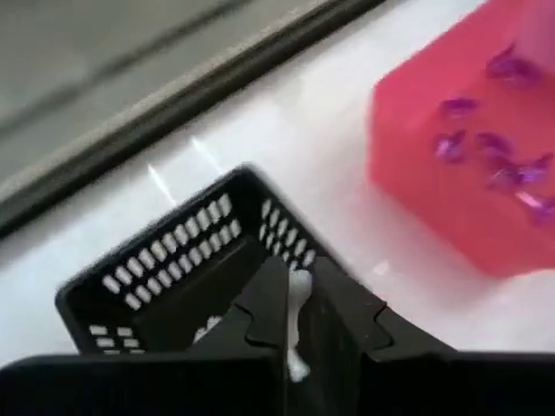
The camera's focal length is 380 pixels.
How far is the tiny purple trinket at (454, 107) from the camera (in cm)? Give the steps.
True size ≈ 2.6 cm
Edges: (441, 107), (478, 107)
Size in the image = 478 − 441 = 37 px
Depth = focal length × true size / size in the image = 380 × 2.6 / 37 = 26.7 cm
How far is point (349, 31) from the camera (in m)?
0.311
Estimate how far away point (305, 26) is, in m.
0.298
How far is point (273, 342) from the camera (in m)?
0.060
